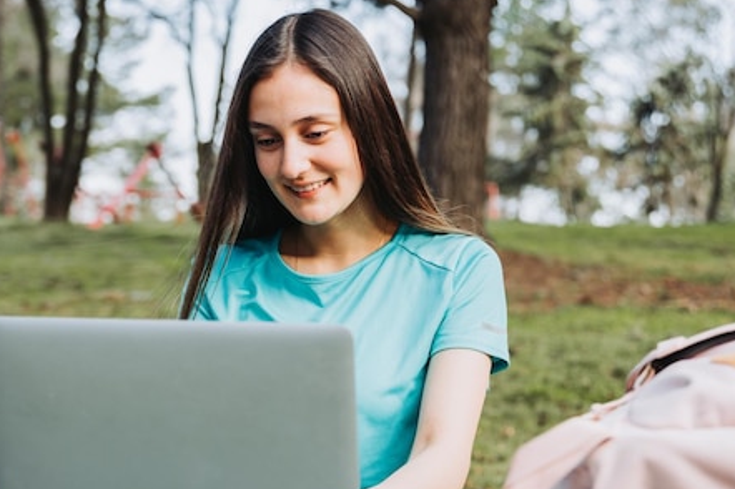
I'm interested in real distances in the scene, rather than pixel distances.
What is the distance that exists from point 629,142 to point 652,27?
231cm

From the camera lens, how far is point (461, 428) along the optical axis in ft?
5.20

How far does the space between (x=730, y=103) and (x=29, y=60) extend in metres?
14.5

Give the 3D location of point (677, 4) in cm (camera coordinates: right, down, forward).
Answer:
(593, -459, 2164)

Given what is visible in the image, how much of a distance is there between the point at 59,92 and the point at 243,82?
902 inches

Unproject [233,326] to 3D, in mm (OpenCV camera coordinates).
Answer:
(-128, 79, 1068)

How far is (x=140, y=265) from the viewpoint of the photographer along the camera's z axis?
27.2ft

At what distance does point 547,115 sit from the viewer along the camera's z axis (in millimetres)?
21203

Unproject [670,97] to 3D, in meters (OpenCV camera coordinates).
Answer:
(5.92, -2.87, 22.00)

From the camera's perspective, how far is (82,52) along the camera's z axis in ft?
36.6

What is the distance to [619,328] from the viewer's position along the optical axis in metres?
5.76

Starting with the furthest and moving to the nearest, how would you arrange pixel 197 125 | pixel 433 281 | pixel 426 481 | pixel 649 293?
pixel 197 125
pixel 649 293
pixel 433 281
pixel 426 481

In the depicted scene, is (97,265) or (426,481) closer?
(426,481)

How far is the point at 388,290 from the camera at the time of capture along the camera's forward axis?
1.81 m

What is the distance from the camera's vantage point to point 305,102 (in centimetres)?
170

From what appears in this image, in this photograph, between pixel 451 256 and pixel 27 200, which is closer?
pixel 451 256

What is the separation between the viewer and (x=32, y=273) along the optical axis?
7982 millimetres

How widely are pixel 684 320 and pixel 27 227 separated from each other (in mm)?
6670

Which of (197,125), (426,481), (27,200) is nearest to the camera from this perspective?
(426,481)

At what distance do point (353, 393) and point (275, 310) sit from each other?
84cm

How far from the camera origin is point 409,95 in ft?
49.2

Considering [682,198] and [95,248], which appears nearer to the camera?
[95,248]

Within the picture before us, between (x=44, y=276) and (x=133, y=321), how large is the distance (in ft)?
23.1
